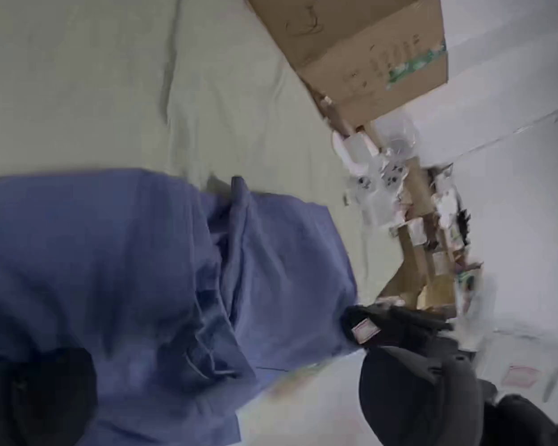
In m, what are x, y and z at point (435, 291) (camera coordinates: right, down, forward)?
(0.927, 0.372, 1.291)

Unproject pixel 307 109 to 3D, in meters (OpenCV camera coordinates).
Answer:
(0.072, -0.258, 0.547)

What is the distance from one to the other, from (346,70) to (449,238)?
1887mm

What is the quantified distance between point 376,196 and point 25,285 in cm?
71.2

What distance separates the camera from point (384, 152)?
1137 mm

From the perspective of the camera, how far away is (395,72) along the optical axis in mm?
720

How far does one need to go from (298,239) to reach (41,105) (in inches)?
9.06

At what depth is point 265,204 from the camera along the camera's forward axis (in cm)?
22.1

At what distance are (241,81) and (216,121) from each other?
13.3cm

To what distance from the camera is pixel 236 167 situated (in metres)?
0.247

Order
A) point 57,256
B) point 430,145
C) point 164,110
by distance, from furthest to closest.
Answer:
point 430,145, point 164,110, point 57,256

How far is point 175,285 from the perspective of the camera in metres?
0.123

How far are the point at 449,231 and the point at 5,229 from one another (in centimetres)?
253.0

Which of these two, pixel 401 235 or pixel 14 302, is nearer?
pixel 14 302

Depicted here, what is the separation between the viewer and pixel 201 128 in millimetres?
223

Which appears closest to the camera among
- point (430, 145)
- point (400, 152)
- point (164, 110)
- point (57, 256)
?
point (57, 256)

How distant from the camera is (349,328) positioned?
228 millimetres

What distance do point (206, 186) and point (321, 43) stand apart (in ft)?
2.076

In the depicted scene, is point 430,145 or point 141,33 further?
point 430,145

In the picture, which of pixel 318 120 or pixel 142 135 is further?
pixel 318 120

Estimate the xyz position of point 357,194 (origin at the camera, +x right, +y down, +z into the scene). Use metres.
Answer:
(0.194, -0.069, 0.610)

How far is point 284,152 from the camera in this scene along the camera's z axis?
34.9cm

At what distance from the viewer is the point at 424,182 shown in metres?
1.499
